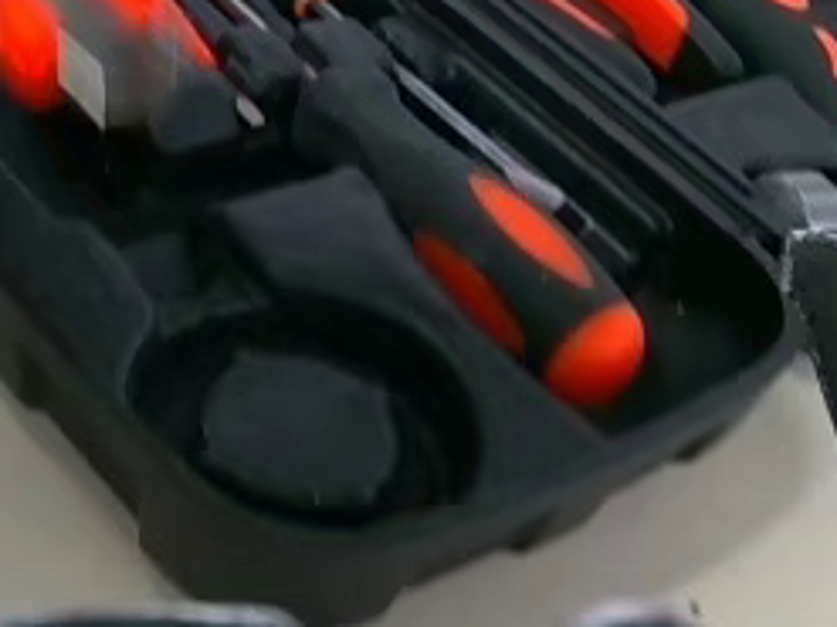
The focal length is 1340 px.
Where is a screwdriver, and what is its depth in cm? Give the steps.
Position in the image: (496, 252)
Edge pixels: (427, 265), (508, 184)
Span in the image = √((508 - 427)² + (265 - 184)²) = 115 px
Actual span ≈ 2.3 cm
Depth = focal length × actual span / span in the image = 1340 × 2.3 / 115 = 26.8 cm
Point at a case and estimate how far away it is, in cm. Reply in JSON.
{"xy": [205, 293], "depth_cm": 24.5}
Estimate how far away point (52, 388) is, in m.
0.221
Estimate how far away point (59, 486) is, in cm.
22.5
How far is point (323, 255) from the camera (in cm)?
24.9
